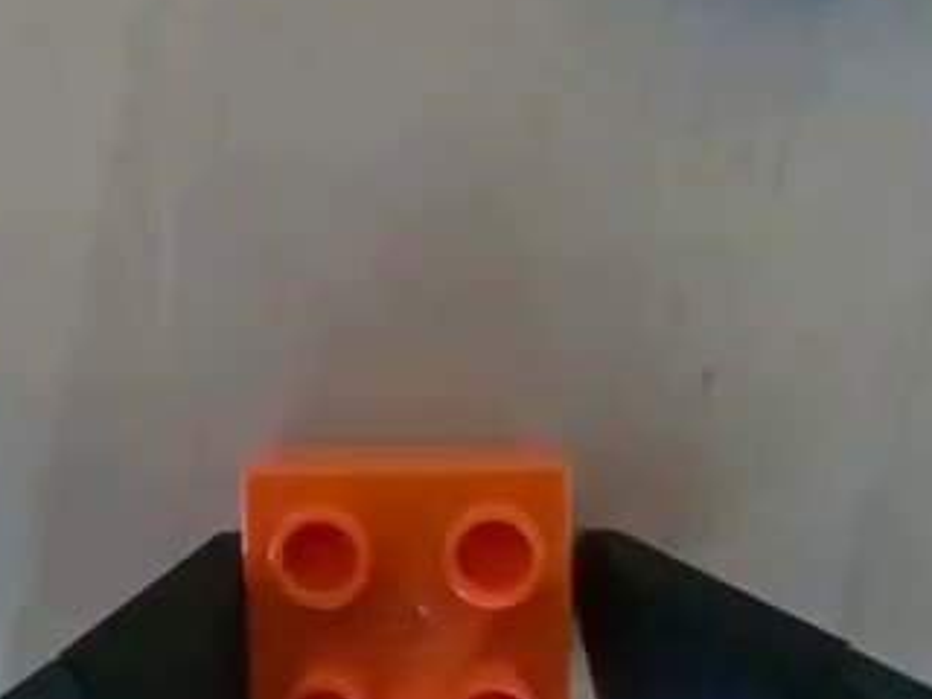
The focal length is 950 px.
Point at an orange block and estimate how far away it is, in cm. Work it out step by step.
Pixel: (412, 656)
Edges: (249, 614), (572, 614)
Size in pixels = 572 - 249 = 323 px
Real size: about 3.2 cm
Depth = focal length * real size / size in pixels = 950 * 3.2 / 323 = 9.4 cm
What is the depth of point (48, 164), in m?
0.110
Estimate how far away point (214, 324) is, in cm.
11.1
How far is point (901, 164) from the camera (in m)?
0.105
